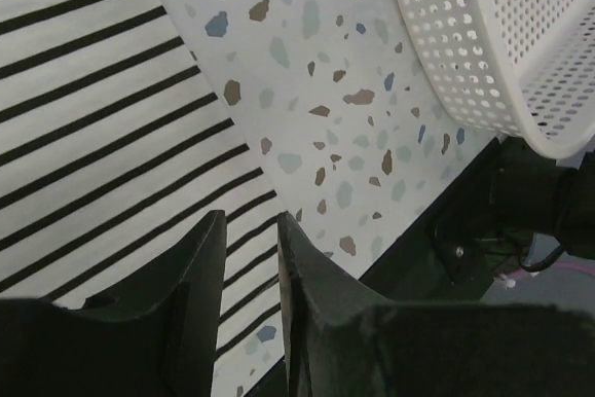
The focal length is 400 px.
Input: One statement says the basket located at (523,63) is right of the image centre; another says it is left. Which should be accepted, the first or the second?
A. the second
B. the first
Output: B
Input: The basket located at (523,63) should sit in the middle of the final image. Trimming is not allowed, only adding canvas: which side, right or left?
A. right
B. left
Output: A
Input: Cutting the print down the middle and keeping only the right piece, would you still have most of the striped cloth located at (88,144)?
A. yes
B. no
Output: B
